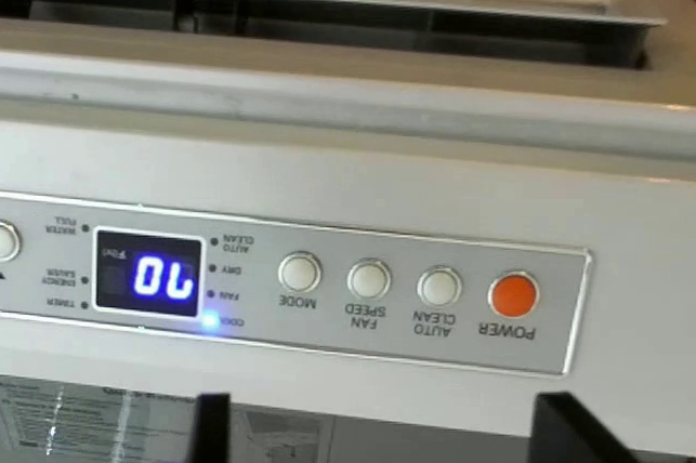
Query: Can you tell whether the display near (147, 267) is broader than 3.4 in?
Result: no
